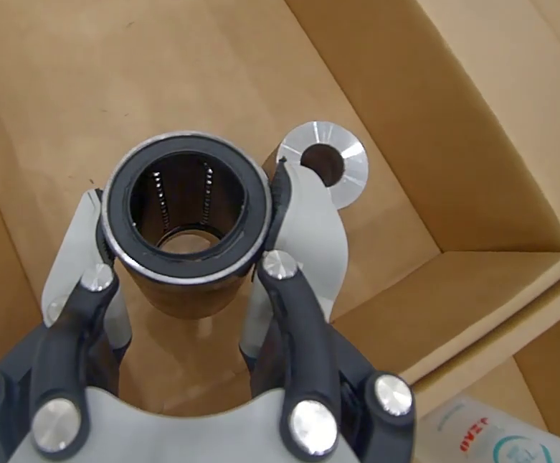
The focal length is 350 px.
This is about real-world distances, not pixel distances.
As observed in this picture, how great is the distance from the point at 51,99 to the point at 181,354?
0.154 metres

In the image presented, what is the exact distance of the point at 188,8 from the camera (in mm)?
185

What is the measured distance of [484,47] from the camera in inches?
6.25

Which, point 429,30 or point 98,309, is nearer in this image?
point 98,309

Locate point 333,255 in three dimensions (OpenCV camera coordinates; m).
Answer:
(0.014, 0.007, 0.103)

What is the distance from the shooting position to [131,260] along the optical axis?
0.303 ft

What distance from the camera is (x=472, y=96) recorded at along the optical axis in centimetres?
14.8

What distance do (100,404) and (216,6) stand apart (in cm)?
21.2

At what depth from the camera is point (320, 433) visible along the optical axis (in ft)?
0.202

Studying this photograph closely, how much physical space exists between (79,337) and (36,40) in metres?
0.188

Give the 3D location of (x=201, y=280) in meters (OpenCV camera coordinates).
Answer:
(-0.023, 0.014, 0.096)

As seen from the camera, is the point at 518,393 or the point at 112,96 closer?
the point at 112,96

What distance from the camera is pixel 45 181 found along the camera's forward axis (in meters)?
0.158

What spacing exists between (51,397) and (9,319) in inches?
3.83

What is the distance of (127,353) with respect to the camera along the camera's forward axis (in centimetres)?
16.3

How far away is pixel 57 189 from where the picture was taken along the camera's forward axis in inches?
6.27

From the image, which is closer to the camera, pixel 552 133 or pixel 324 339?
pixel 324 339
